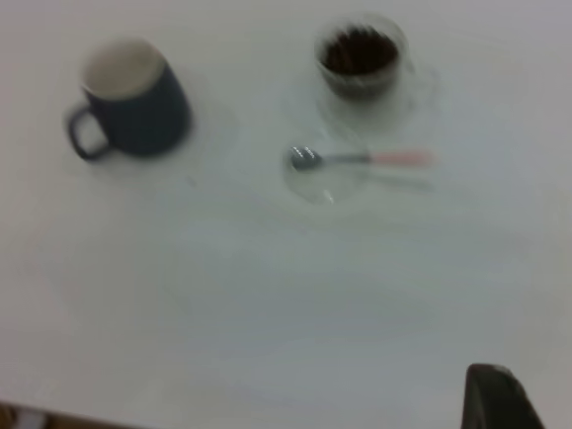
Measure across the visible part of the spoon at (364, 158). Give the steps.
Real size: about 14.0 cm
Edges: (287, 158), (432, 158)
Size in the image = 432 - 287 = 145 px
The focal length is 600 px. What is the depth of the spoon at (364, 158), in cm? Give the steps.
Depth = focal length * real size / size in the image = 600 * 14.0 / 145 = 57.9 cm
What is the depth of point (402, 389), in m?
0.47
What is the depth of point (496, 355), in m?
0.48
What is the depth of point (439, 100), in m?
0.61
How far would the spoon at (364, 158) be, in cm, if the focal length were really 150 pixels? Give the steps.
Depth = focal length * real size / size in the image = 150 * 14.0 / 145 = 14.5 cm
